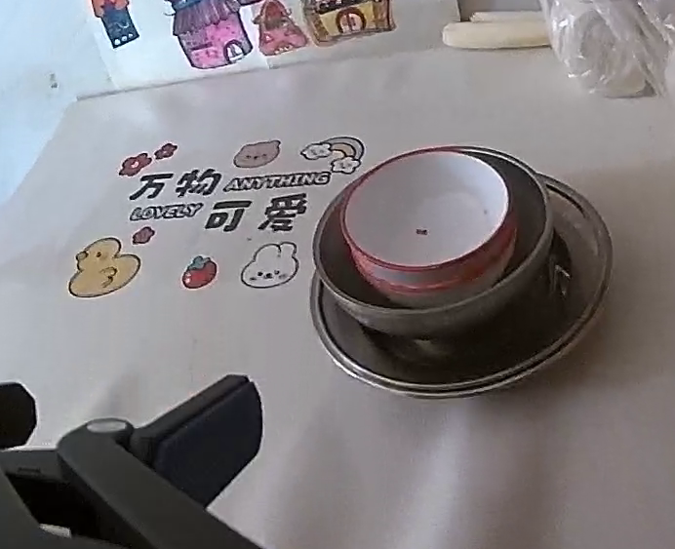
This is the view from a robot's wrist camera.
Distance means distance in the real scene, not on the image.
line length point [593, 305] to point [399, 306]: 4 inches
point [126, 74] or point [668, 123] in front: point [668, 123]
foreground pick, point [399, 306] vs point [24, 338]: point [399, 306]
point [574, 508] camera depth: 12 inches
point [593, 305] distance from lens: 13 inches
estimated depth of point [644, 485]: 12 inches
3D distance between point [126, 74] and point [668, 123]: 21 inches
